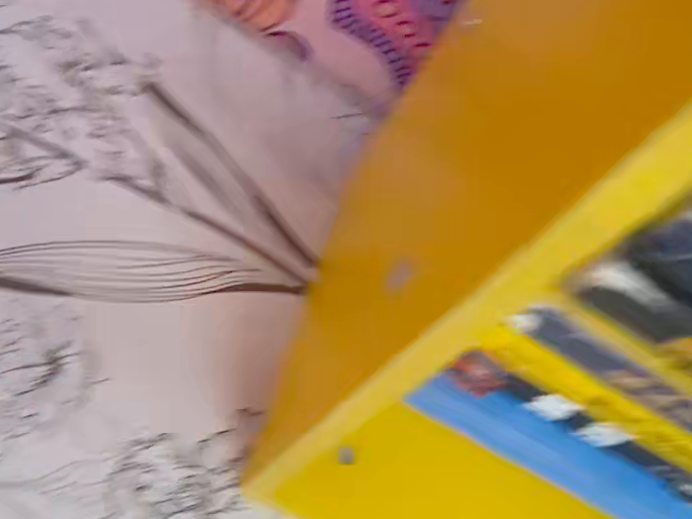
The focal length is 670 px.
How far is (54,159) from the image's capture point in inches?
13.71

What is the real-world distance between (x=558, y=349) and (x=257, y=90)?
1.005 ft

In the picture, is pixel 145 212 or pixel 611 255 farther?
pixel 145 212

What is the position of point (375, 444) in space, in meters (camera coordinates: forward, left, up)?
(0.335, -0.013, -0.088)

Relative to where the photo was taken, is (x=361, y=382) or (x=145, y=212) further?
(x=145, y=212)

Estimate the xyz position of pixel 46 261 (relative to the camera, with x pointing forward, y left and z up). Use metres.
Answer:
(0.317, 0.150, -0.001)

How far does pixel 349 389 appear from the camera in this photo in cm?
22.1

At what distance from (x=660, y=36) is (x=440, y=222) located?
0.264 feet

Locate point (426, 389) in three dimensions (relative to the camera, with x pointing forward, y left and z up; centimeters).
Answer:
(19.7, -2.2, -3.6)

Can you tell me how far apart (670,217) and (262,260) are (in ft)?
0.846

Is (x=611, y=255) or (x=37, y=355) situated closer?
(x=611, y=255)

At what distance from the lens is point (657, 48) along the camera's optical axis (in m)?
0.144

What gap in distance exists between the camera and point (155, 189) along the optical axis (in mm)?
367

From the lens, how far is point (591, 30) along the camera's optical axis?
180 mm

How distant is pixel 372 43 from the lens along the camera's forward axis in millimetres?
480

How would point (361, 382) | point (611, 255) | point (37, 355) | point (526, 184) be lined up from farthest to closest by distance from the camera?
point (37, 355) → point (361, 382) → point (526, 184) → point (611, 255)

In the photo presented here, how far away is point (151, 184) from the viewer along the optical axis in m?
0.368

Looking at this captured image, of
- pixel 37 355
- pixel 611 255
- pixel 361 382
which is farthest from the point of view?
pixel 37 355

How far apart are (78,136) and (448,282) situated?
25.7 centimetres

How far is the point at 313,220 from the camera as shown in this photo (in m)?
0.406

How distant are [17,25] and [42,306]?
16.8cm

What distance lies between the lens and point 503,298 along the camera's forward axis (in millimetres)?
163

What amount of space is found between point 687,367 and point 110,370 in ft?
0.776
